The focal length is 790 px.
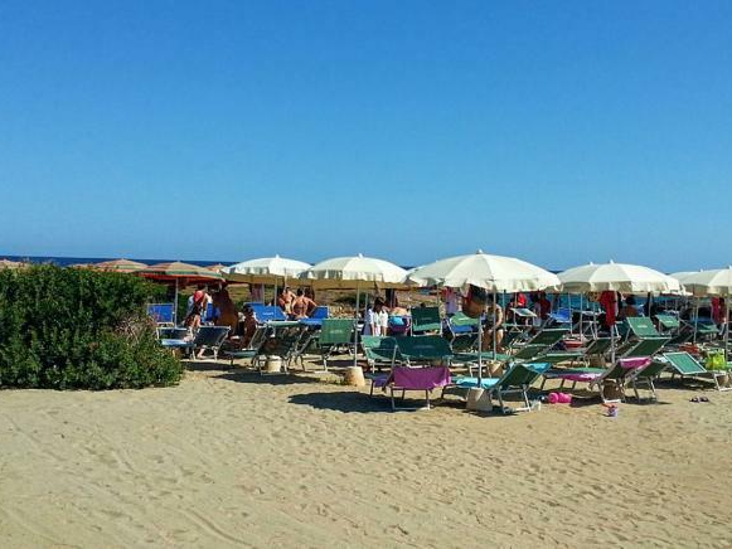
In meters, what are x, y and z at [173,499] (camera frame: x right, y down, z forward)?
(-1.24, 1.45, 5.08)

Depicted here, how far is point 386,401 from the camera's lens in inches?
355

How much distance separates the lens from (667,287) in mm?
11199

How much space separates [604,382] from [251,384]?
14.5 feet

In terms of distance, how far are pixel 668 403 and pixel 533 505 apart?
16.6 ft

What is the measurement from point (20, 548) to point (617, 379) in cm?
737

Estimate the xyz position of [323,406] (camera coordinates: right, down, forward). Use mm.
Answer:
(-466, 1433, 8561)

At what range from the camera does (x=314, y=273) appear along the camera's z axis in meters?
11.3

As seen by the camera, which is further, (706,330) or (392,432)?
(706,330)

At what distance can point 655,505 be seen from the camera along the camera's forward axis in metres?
5.32

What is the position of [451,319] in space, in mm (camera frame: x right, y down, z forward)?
(1736, 907, 15902)

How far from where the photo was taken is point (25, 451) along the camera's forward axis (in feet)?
20.4

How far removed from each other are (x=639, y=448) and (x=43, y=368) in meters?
6.56

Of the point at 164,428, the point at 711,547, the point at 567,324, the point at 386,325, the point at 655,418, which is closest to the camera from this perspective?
the point at 711,547

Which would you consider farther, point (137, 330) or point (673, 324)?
point (673, 324)

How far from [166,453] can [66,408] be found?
2191 mm

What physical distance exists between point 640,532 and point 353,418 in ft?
12.0

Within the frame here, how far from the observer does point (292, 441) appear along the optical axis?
6832 millimetres

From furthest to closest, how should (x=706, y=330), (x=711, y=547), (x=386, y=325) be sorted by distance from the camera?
(x=706, y=330) → (x=386, y=325) → (x=711, y=547)

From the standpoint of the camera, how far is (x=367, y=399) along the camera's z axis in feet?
29.7

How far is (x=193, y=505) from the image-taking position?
4.97 metres

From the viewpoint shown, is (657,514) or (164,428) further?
(164,428)

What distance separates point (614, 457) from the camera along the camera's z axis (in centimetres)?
671
